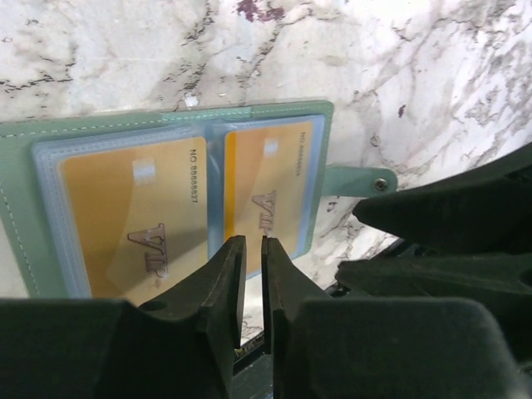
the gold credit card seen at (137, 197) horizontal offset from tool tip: left by 0.045 metres
